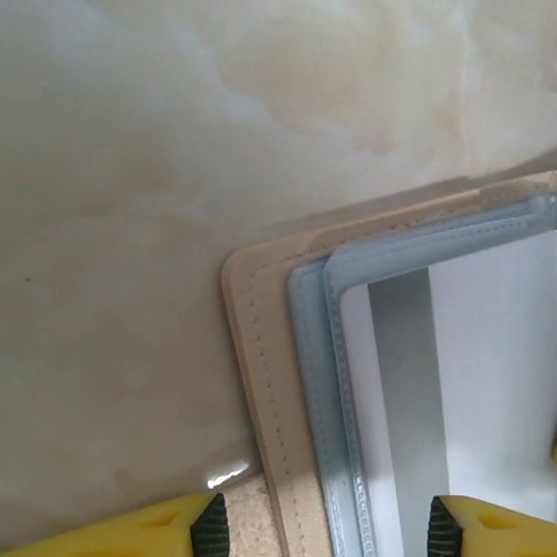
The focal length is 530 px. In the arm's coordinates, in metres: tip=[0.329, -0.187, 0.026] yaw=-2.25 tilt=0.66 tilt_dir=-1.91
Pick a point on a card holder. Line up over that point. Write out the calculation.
Card holder: at (267, 403)
Where the gripper would land: (292, 491)
Offset right in the picture ~ -0.004 m
Offset up in the picture ~ 0.020 m
Picture right, in the arm's axes = (cos(yaw), sin(yaw)) = (cos(-2.25), sin(-2.25)) = (-0.628, -0.778)
Picture up, in the arm's axes = (-sin(yaw), cos(yaw)) = (0.778, -0.628)
Move = offset right * picture right + offset up * picture up = -0.004 * (-0.628, -0.778) + 0.020 * (0.778, -0.628) = (0.018, -0.009) m
Target = tip + move = (0.329, -0.187) + (0.018, -0.009) = (0.347, -0.196) m
Distance to move = sqrt(0.018**2 + (-0.009)**2) = 0.02012 m
Lined up already (within 0.02 m)? 0.02012 >= 0.02, so no
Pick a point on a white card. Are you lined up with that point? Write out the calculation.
White card: at (493, 363)
Where the gripper would land: (292, 491)
Offset right in the picture ~ 0.041 m
Offset up in the picture ~ 0.022 m
Picture right, in the arm's axes = (cos(yaw), sin(yaw)) = (cos(-2.25), sin(-2.25)) = (-0.628, -0.778)
Picture up, in the arm's axes = (-sin(yaw), cos(yaw)) = (0.778, -0.628)
Move = offset right * picture right + offset up * picture up = 0.041 * (-0.628, -0.778) + 0.022 * (0.778, -0.628) = (-0.009, -0.046) m
Target = tip + move = (0.329, -0.187) + (-0.009, -0.046) = (0.320, -0.233) m
Distance to move = sqrt((-0.009)**2 + (-0.046)**2) = 0.047 m
Lined up (within 0.02 m)? 0.047 >= 0.02, so no
